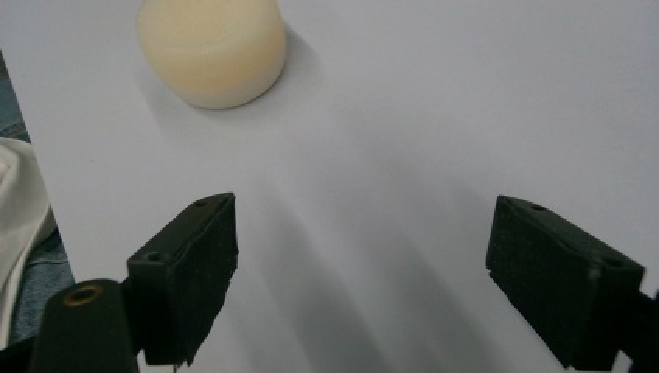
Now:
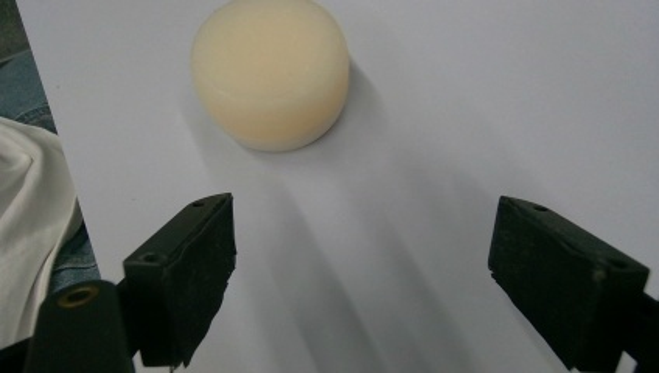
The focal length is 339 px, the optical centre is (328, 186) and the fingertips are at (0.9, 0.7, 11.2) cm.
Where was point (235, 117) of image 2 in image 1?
[178, 69]
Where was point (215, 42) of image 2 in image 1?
[158, 8]
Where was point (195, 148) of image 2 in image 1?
[152, 117]
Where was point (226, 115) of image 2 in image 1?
[170, 69]
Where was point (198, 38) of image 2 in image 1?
[143, 7]
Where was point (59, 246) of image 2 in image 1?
[32, 243]
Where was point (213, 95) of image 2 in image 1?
[157, 51]
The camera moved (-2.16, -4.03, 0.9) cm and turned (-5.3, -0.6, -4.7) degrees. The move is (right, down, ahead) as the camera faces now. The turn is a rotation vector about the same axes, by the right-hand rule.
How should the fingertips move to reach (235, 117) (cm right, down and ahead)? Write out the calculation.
Same point in image 1: (178, 69)
Lens distortion: small
Without the rotation = (178, 69) rotated by (5.3, 0.6, 4.7) degrees = (188, 21)
Shift in y = 21 - 117 = -96 px
Pixels from centre = 21 - 186 = -165 px
Depth = (focal length * move down - pixels from centre * move ahead) / shift = (339 * (-4.03) - (-165) * 0.9) / (-96) = (-1366.17 - (-148.5)) / (-96) = -1217.67 / (-96) = 12.7 cm
Right of the camera = (x - centre x) * depth / focal length = (235 - 328) * 12.7 / 339 = -3.5 cm
Down from the camera = (y - centre y) * depth / focal length = (117 - 186) * 12.7 / 339 = -2.6 cm
Offset = (right, down, depth) - fingertips = (-3.5, -2.6, 12.7) - (0.9, 0.7, 11.2) = (-4.4, -3.3, 1.5) cm
Would the fingertips close on that exact spot? no
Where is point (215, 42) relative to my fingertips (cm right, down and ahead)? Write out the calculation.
Same point in image 1: (158, 8)
Lens distortion: small
Without the rotation = (158, 8) rotated by (5.3, 0.6, 4.7) degrees = (170, -47)
Shift in y = -47 - 42 = -89 px
Pixels from centre = -47 - 186 = -233 px
Depth = (focal length * move down - pixels from centre * move ahead) / shift = (339 * (-4.03) - (-233) * 0.9) / (-89) = (-1366.17 - (-209.7)) / (-89) = -1156.47 / (-89) = 13.0 cm
Right of the camera = (x - centre x) * depth / focal length = (215 - 328) * 13.0 / 339 = -4.3 cm
Down from the camera = (y - centre y) * depth / focal length = (42 - 186) * 13.0 / 339 = -5.5 cm
Offset = (right, down, depth) - fingertips = (-4.3, -5.5, 13.0) - (0.9, 0.7, 11.2) = (-5.2, -6.2, 1.8) cm
Would the fingertips close on that exact spot? no
